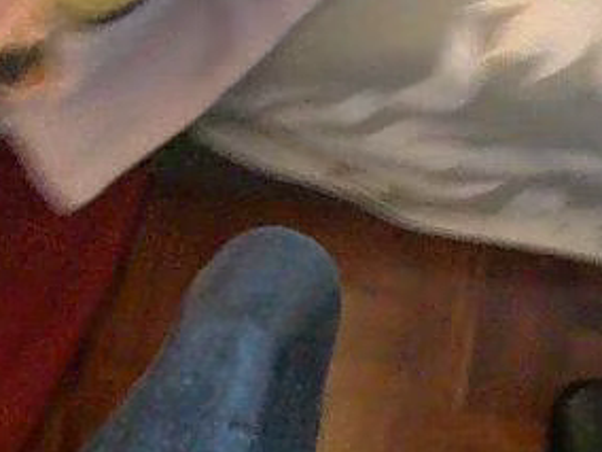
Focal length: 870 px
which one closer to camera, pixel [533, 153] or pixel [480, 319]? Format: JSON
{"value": "pixel [533, 153]"}
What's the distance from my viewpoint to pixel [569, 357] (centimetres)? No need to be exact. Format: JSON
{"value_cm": 65}
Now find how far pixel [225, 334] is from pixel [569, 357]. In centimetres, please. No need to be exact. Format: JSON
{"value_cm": 62}
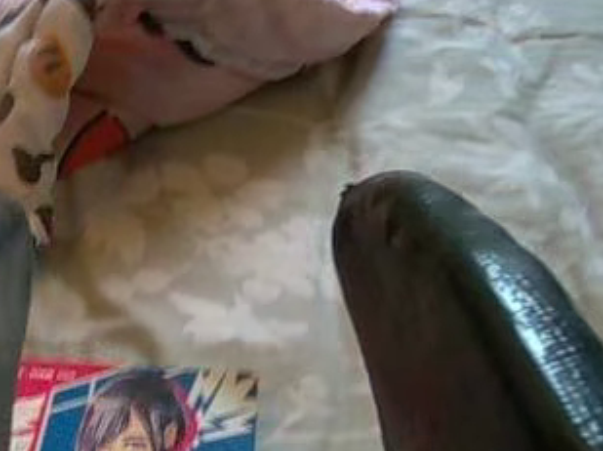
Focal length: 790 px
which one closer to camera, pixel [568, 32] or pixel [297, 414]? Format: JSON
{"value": "pixel [297, 414]"}
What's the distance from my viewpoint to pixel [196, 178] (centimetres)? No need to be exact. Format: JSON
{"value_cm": 47}
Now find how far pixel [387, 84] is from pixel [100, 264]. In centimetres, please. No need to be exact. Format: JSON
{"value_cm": 26}
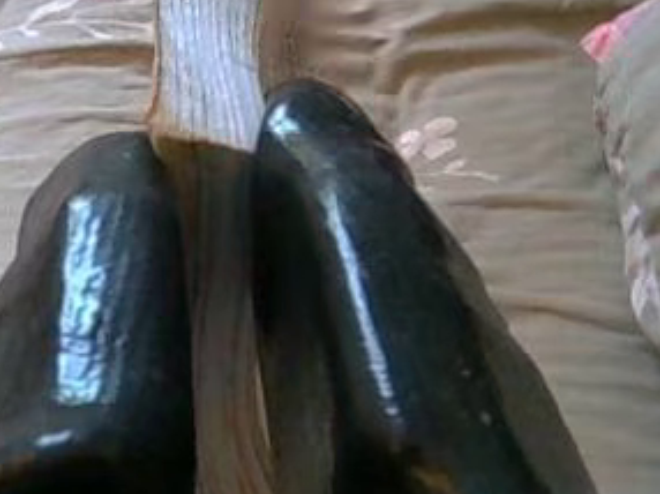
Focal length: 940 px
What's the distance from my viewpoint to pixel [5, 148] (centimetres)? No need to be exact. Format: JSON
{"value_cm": 58}
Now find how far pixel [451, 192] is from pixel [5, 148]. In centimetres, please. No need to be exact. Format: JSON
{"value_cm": 28}
